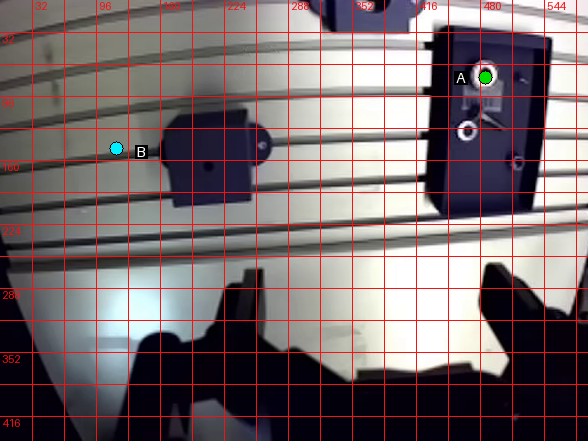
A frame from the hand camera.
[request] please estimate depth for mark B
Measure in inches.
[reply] 17.9 in from the camera.
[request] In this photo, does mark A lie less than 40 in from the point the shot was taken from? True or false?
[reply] true
